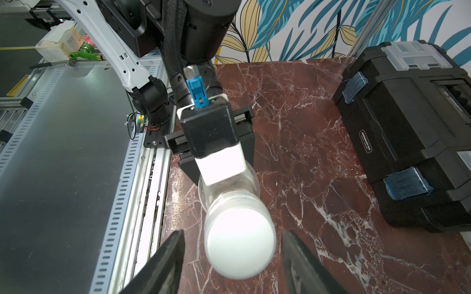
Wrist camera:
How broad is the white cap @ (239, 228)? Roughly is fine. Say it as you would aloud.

Four centimetres

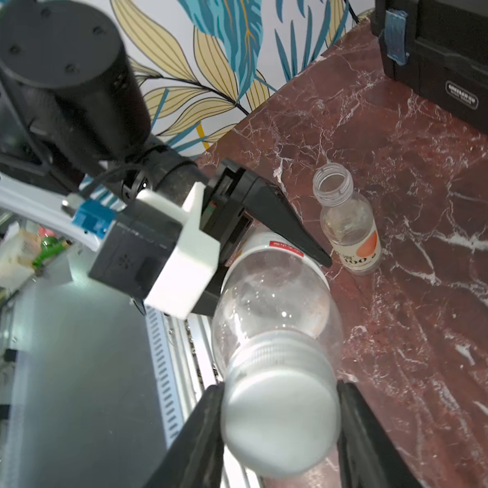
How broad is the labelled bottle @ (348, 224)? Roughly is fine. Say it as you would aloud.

Six centimetres

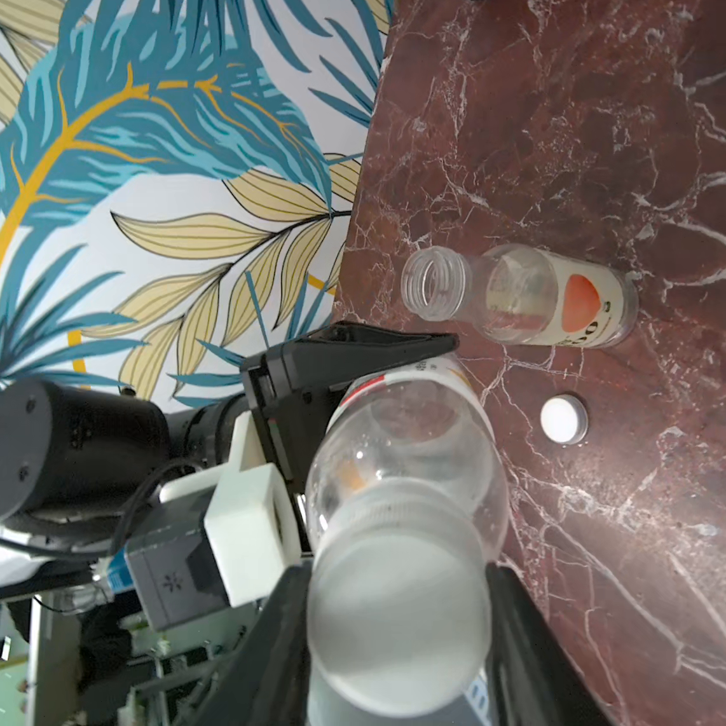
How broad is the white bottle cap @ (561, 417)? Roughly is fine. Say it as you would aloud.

Four centimetres

